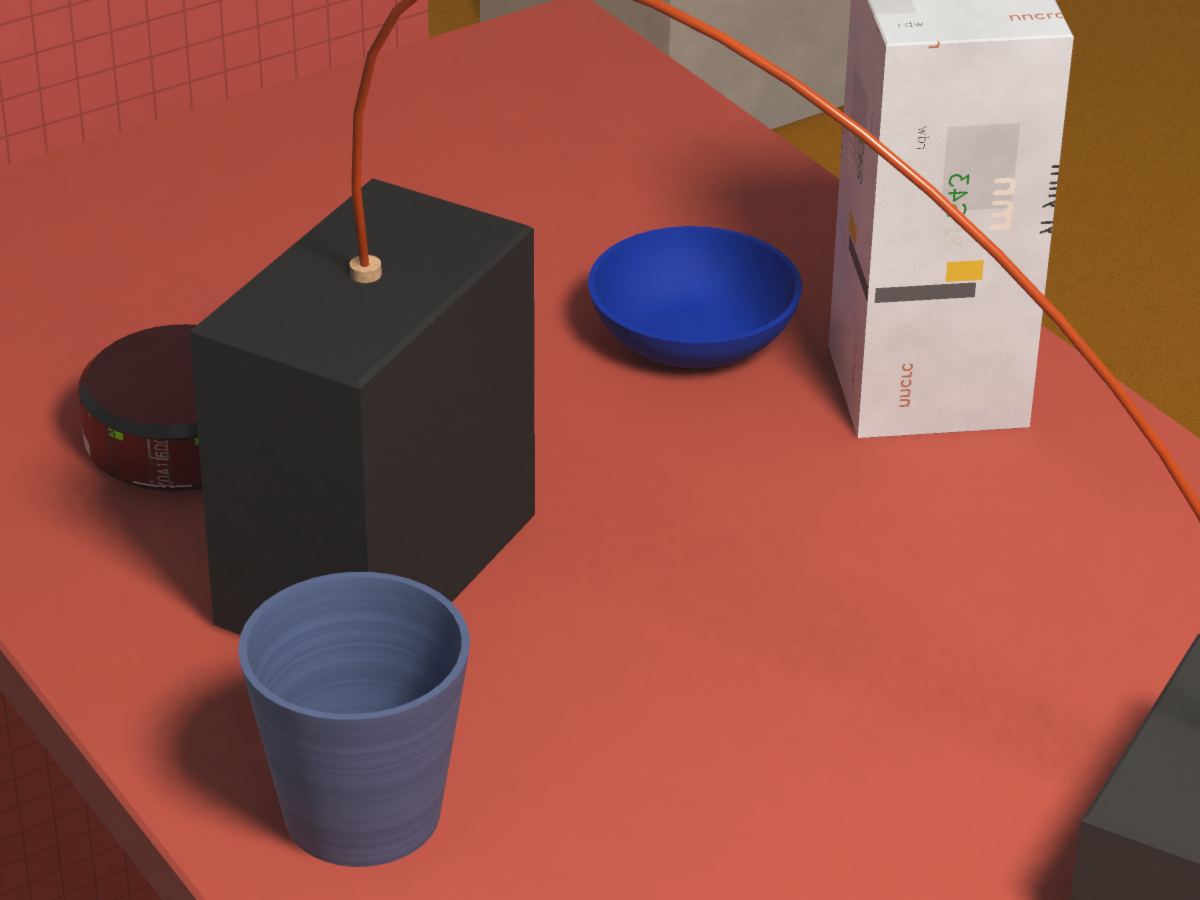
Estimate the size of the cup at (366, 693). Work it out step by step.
Actual span ≈ 10.7 cm
Edge pixels: (333, 574), (412, 852)
Span in pixels = √((412 − 333)² + (852 − 574)²) = 289 px
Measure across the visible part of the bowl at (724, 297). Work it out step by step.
Actual span ≈ 9.5 cm
Edge pixels: (591, 297), (800, 297)
Span in pixels = 800 − 591 = 209 px
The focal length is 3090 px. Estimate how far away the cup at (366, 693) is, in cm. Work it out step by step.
Depth = focal length × actual span ÷ span in pixels = 3090 × 10.7 ÷ 289 = 114.4 cm
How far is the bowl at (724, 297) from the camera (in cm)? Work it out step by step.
Depth = focal length × actual span ÷ span in pixels = 3090 × 9.5 ÷ 209 = 140.5 cm
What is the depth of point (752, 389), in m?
1.394
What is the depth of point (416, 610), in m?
1.148
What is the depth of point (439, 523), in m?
1.233
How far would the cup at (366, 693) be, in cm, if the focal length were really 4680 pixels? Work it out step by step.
Depth = focal length × actual span ÷ span in pixels = 4680 × 10.7 ÷ 289 = 173.3 cm
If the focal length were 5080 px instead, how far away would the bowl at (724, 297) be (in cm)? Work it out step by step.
Depth = focal length × actual span ÷ span in pixels = 5080 × 9.5 ÷ 209 = 230.9 cm
